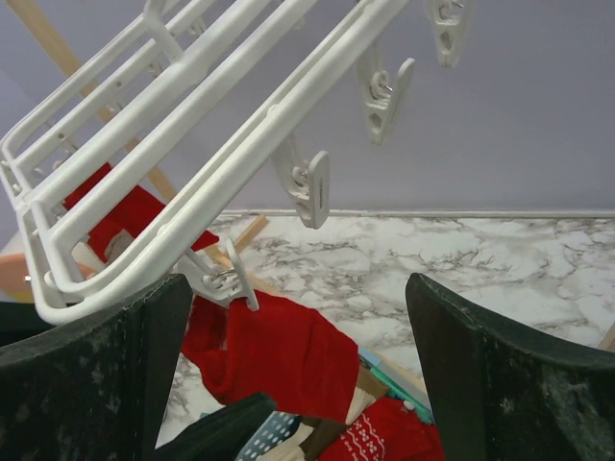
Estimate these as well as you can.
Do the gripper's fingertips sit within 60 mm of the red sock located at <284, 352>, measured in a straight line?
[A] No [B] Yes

[A] No

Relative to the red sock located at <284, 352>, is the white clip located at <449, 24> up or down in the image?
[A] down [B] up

[B] up

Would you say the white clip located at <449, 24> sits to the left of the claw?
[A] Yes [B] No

[B] No

